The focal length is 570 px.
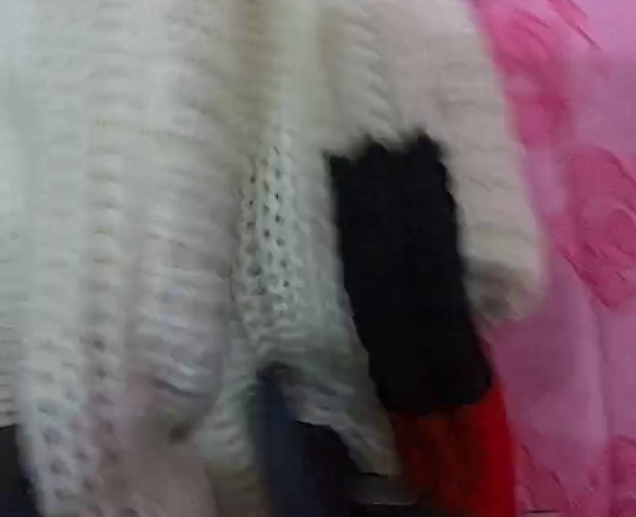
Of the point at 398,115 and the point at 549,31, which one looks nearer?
the point at 398,115

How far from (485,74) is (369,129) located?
3.8 cm

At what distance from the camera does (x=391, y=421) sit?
101mm

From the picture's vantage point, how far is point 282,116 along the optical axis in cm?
9.9

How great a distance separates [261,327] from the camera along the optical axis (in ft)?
0.322

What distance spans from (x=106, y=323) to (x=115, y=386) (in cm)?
1.0

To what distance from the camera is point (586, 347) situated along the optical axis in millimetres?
112

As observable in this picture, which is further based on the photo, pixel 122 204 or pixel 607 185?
pixel 607 185

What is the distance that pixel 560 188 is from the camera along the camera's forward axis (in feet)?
0.380

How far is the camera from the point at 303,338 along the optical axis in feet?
0.320

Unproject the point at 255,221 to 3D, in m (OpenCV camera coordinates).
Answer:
(-0.011, -0.006, 0.097)

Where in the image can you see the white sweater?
(62, 141)

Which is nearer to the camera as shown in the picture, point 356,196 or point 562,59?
point 356,196

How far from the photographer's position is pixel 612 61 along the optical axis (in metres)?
0.110

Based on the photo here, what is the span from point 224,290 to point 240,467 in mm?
35

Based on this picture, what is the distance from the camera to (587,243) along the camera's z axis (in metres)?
0.113

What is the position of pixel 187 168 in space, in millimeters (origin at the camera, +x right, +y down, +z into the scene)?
(-22, -15, 94)

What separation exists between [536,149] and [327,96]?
0.168 ft
